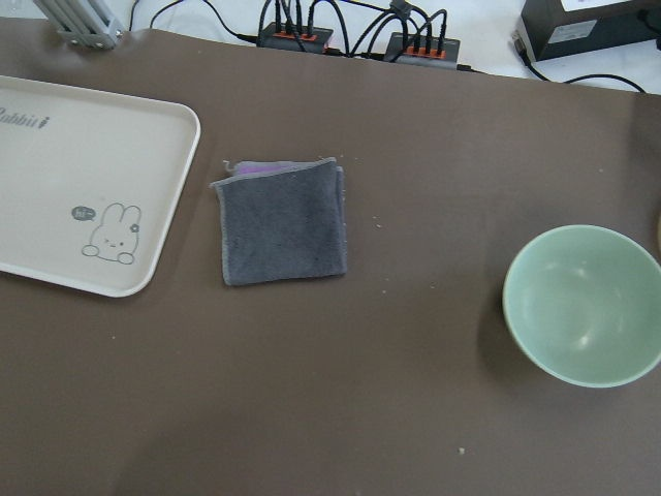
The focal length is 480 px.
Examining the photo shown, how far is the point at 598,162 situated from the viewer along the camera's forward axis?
1.575 feet

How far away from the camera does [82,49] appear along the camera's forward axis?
0.580 m

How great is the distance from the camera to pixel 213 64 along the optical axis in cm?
55.6

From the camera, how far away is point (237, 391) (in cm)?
45.3

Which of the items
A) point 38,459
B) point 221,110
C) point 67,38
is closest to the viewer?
point 38,459

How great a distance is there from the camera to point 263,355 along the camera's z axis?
0.459 metres

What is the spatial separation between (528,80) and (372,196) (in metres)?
0.213

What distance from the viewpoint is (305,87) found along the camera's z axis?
0.536 m

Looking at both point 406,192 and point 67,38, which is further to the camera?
point 67,38

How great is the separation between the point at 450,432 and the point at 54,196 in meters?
0.478

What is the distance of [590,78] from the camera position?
0.614 m

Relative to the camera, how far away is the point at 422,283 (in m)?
0.463

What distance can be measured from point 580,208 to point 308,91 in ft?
1.017

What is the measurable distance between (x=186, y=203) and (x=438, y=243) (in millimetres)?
267

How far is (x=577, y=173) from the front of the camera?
0.479m

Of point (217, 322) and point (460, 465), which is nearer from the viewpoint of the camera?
point (460, 465)

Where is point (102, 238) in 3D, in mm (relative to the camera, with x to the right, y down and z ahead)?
(-243, -9, 507)

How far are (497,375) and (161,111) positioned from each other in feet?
1.475

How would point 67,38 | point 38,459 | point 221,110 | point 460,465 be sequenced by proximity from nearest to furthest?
1. point 460,465
2. point 38,459
3. point 221,110
4. point 67,38

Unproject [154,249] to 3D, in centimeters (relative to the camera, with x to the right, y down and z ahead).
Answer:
(-18.4, 0.3, 49.6)

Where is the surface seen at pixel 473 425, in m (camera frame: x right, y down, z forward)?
(0.126, 0.159, 0.425)

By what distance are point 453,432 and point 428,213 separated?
207mm

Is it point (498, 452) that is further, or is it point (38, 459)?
point (38, 459)
